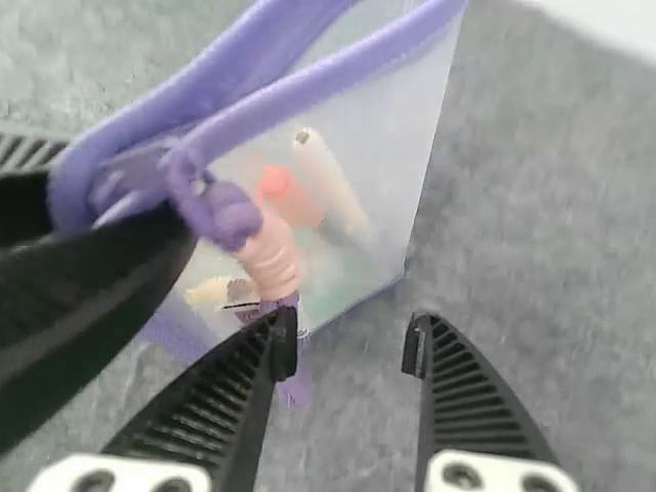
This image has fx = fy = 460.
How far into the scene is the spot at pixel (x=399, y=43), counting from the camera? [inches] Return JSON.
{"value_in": 4.4}
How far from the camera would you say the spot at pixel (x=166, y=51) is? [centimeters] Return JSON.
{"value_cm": 34.2}
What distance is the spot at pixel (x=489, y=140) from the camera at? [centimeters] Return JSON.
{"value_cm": 35.1}
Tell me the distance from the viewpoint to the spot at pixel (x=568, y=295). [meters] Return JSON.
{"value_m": 0.322}
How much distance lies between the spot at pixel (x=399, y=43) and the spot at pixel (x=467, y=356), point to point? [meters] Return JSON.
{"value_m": 0.077}
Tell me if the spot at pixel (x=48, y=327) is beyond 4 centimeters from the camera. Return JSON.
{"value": true}
